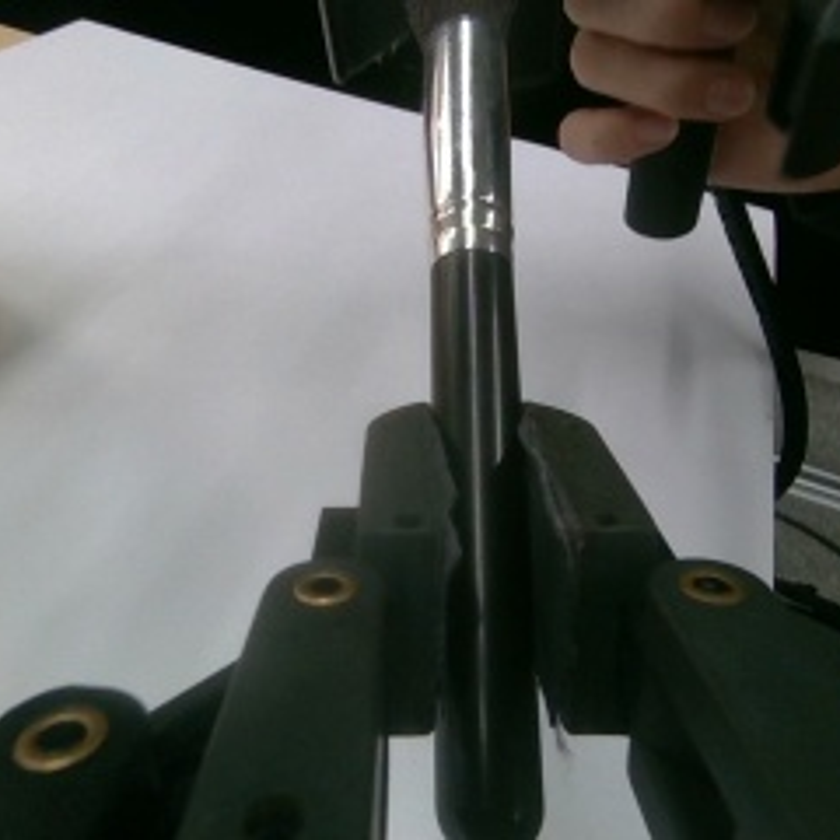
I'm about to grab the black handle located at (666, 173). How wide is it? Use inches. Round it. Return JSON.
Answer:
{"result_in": 1}
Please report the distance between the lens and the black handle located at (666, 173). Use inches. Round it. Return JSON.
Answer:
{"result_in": 9}
